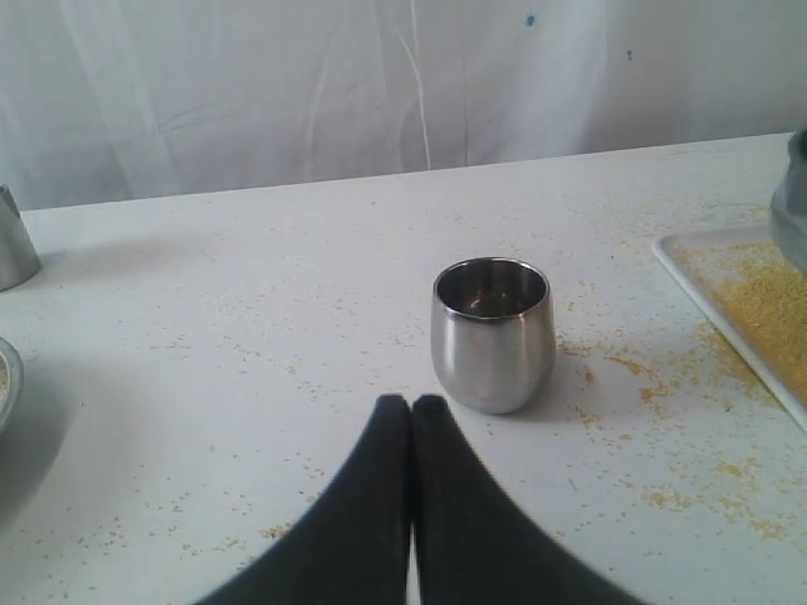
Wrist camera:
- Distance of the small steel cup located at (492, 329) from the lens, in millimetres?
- Measured from the camera, the small steel cup located at (492, 329) is 332 millimetres away.
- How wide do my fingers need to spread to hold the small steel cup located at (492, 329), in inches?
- The span of the small steel cup located at (492, 329) from edge to edge is 2.8 inches.
